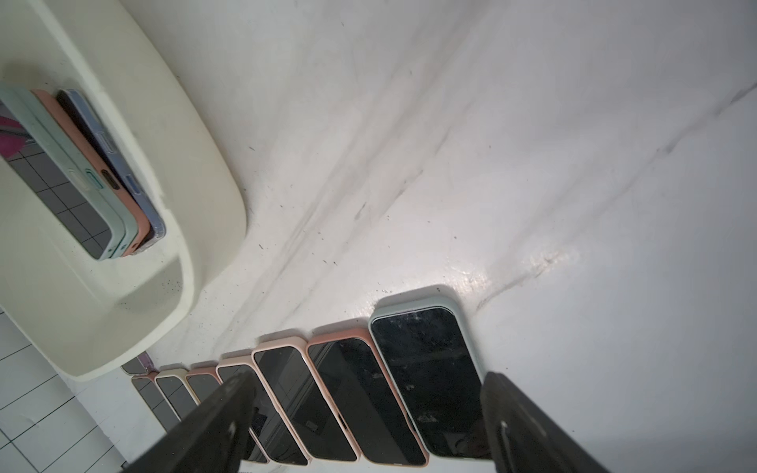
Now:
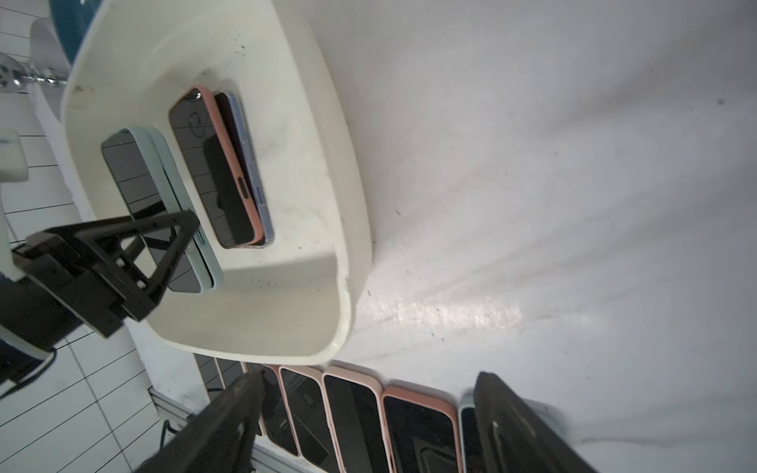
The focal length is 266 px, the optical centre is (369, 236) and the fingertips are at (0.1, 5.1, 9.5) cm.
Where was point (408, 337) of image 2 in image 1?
[308, 276]
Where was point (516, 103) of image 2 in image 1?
out of view
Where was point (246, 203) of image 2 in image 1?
[119, 194]
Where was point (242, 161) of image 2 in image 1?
[102, 153]
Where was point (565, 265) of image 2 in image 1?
[393, 131]
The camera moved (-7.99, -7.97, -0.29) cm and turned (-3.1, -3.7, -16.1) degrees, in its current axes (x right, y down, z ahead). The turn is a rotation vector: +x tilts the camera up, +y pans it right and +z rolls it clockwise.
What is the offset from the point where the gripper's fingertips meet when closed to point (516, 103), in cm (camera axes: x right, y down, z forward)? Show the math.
Same point in image 1: out of view, so can't triangulate
Depth ≈ 15.8 cm
Right of the camera ≈ 8.8 cm
Down from the camera ≈ -7.4 cm
From the fingertips = (right, down, depth) - fingertips = (8.8, -7.4, 15.8) - (0.1, 5.1, 9.5) = (8.7, -12.5, 6.3) cm
Between the fingers? no
